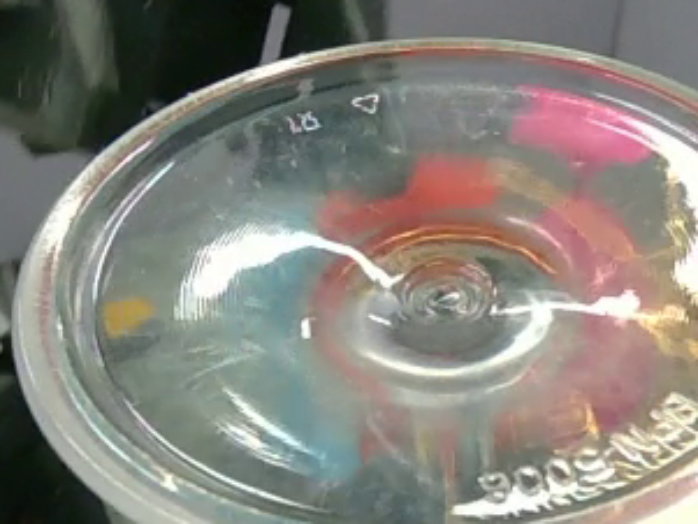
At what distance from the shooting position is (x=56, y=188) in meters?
0.926

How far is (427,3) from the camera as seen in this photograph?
0.976m

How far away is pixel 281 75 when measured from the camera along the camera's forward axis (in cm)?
15.1

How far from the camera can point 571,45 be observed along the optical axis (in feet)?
3.584

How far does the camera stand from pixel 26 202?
92.1 cm

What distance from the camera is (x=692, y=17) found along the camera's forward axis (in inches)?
38.55

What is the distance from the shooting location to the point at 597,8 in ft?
3.537
